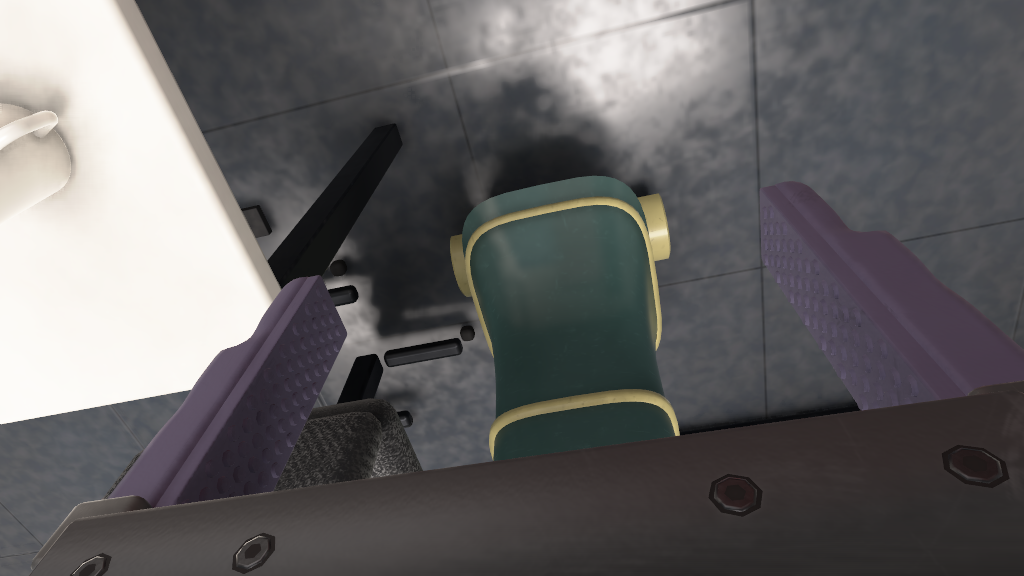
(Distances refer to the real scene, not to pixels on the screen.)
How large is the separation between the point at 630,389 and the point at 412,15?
81.9 centimetres

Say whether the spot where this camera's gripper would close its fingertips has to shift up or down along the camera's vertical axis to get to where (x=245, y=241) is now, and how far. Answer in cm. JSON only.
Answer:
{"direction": "up", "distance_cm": 4.0}

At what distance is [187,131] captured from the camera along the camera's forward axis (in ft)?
1.724

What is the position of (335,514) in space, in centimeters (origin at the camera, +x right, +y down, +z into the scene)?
(-2.0, 2.5, 6.6)

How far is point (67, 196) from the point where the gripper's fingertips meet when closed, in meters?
0.578

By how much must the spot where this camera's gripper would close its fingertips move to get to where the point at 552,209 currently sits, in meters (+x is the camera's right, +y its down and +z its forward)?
(0.065, -0.133, 0.898)

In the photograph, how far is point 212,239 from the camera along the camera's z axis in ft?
1.856

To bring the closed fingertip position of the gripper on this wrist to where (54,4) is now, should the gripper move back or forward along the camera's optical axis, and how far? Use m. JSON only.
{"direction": "forward", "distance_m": 0.311}

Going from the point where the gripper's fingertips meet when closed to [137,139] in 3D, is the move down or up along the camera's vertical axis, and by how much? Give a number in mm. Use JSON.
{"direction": "up", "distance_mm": 124}

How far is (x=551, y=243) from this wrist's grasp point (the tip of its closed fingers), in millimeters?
910

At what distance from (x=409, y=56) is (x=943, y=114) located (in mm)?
1093

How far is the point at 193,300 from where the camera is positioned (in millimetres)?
602

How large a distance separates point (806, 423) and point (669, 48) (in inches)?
48.75

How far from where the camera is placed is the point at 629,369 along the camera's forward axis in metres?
0.902

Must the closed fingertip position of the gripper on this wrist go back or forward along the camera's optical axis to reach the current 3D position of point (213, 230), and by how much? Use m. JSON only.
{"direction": "forward", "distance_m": 0.408}

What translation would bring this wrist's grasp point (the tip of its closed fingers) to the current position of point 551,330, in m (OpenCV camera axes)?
(0.060, 0.077, 0.843)

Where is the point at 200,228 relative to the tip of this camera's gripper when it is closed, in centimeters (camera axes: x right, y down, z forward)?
(-29.9, -5.1, 40.7)

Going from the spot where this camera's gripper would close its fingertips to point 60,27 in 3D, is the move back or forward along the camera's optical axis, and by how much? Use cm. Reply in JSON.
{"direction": "forward", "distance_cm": 32.0}

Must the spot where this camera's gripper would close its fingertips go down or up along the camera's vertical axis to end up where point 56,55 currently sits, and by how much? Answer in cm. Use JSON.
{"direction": "up", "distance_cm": 18.4}

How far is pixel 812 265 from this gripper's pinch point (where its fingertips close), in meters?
0.065
